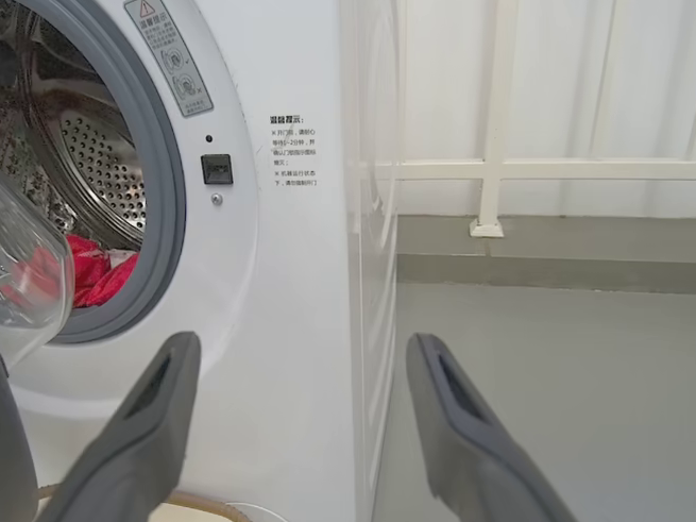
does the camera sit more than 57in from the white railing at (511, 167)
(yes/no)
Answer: no
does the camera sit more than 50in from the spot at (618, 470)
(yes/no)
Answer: no
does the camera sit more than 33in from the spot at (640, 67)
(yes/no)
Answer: yes
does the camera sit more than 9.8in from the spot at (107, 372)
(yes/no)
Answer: yes
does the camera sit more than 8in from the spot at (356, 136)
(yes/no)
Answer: yes
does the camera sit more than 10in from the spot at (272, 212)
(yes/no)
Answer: yes
